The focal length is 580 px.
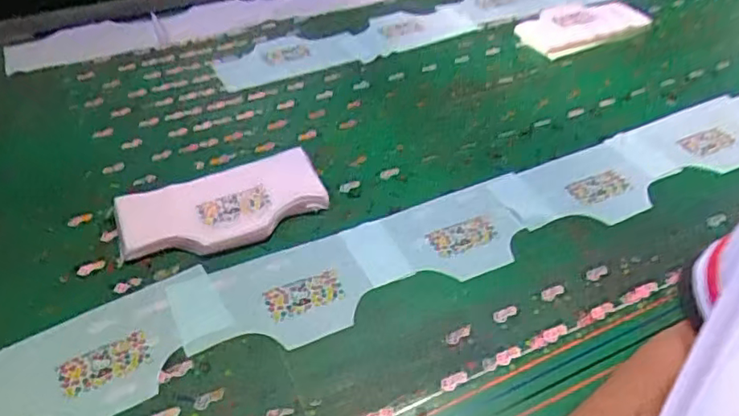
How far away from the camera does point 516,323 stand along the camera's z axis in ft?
2.392

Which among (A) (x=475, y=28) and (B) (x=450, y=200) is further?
(A) (x=475, y=28)

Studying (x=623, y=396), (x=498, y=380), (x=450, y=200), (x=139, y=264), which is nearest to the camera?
(x=623, y=396)

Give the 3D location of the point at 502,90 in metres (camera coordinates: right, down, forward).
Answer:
(0.261, -0.231, 1.149)

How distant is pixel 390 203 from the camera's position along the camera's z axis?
89.2 cm

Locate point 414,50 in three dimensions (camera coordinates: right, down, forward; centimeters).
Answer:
(9.9, -34.9, 128.7)

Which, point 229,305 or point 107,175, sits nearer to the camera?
point 229,305

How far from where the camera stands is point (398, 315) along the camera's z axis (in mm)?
728

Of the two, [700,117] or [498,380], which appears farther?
[700,117]

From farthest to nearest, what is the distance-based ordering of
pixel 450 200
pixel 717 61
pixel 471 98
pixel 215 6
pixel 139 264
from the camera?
1. pixel 215 6
2. pixel 717 61
3. pixel 471 98
4. pixel 450 200
5. pixel 139 264

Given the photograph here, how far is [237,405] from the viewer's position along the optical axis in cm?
63.2

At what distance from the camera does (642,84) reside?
1.190 m

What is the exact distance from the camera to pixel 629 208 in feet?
2.965

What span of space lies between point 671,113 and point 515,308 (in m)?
0.622

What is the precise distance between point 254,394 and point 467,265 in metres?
0.333

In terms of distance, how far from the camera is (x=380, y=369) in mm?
674

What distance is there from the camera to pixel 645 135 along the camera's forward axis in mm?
1056

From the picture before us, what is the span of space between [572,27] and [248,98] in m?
0.770

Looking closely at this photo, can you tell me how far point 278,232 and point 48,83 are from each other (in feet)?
2.234

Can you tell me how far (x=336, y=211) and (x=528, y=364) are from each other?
1.162ft

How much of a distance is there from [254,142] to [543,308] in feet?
1.793

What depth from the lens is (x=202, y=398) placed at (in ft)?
2.090

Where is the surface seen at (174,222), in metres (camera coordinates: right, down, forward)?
(-0.281, 0.021, 0.827)
